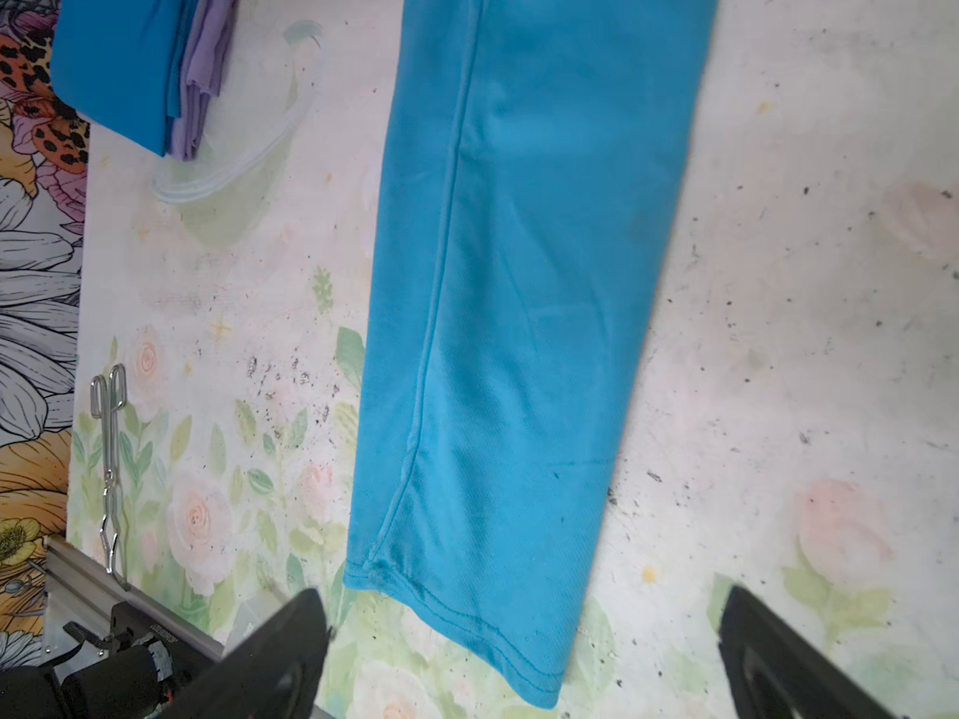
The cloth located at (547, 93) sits 253 mm from the gripper's fingertips.
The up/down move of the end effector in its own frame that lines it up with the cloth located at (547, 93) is 121 mm up.
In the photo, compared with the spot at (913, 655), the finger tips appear higher.
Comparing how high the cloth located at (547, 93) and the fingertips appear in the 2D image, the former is higher.
